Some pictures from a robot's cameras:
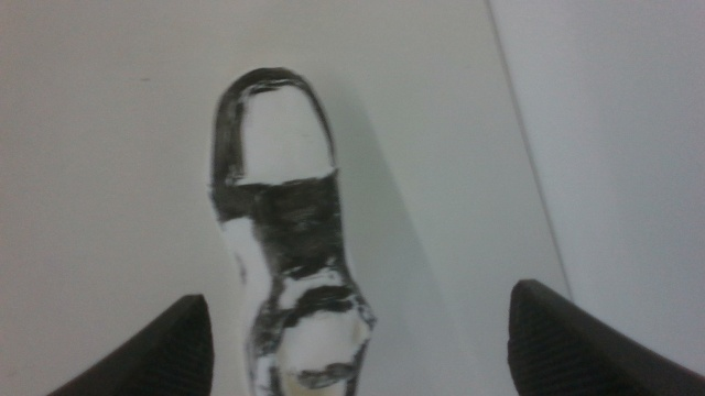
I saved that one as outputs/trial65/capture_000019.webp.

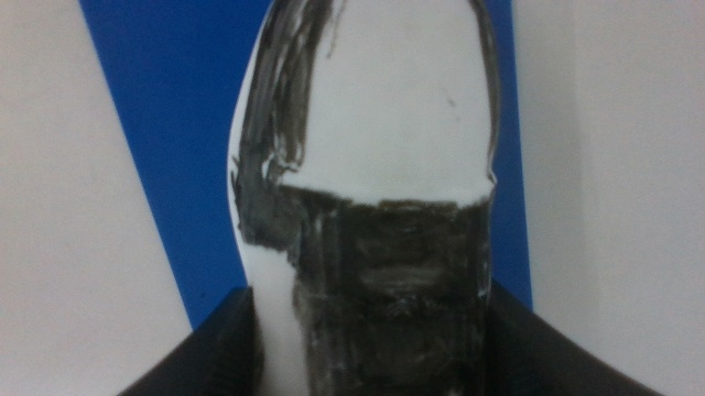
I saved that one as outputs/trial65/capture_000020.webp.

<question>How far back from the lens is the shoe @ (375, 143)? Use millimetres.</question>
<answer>The distance between the lens and the shoe @ (375, 143) is 86 mm.</answer>
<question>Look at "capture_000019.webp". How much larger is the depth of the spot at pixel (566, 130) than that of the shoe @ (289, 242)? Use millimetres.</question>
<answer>The depth of the spot at pixel (566, 130) exceeds that of the shoe @ (289, 242) by 96 mm.</answer>
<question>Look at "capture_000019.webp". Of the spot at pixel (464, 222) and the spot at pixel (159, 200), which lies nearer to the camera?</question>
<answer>Between the spot at pixel (159, 200) and the spot at pixel (464, 222), the nearer to the camera turns out to be the spot at pixel (159, 200).</answer>
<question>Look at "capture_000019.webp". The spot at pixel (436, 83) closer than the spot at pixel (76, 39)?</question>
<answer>no</answer>
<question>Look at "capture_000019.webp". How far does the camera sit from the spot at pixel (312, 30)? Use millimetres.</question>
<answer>Looking through the camera, the spot at pixel (312, 30) is about 233 mm away.</answer>
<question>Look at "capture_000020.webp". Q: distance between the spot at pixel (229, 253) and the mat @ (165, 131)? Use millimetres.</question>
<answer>Taking depth into account, the spot at pixel (229, 253) and the mat @ (165, 131) are 36 mm apart.</answer>
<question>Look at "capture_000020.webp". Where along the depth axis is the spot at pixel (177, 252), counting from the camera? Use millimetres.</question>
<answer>The distance from the camera to the spot at pixel (177, 252) is 133 mm.</answer>
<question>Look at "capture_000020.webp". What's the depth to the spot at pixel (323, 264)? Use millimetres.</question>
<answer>The depth of the spot at pixel (323, 264) is 86 mm.</answer>
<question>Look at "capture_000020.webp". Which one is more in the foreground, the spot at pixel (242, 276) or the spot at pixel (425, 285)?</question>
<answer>Out of the spot at pixel (242, 276) and the spot at pixel (425, 285), closest to the camera is the spot at pixel (425, 285).</answer>
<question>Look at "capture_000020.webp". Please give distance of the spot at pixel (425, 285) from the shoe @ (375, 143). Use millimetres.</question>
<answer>The vector from the spot at pixel (425, 285) to the shoe @ (375, 143) has a length of 27 mm.</answer>
